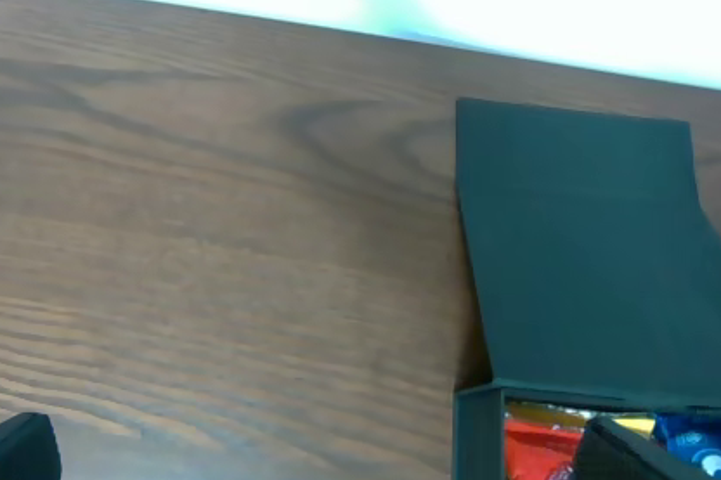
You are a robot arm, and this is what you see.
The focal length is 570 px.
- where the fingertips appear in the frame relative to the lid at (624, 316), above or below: below
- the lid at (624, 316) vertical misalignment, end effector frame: down: 0.131 m
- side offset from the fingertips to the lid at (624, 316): right: 0.206 m
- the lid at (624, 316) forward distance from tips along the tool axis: 0.240 m
